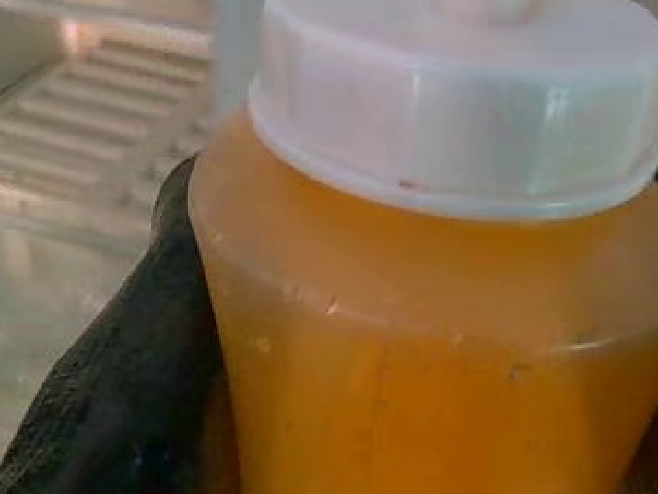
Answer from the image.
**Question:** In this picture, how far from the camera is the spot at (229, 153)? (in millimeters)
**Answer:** Approx. 67 millimeters.

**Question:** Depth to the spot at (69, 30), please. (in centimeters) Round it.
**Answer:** Approx. 73 centimeters.

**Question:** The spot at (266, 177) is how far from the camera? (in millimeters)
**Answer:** Approx. 64 millimeters.

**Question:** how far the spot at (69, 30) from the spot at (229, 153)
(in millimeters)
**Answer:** Approx. 733 millimeters.

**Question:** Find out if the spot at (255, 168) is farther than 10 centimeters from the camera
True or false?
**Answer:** False.

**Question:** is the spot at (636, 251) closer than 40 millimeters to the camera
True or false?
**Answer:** False.

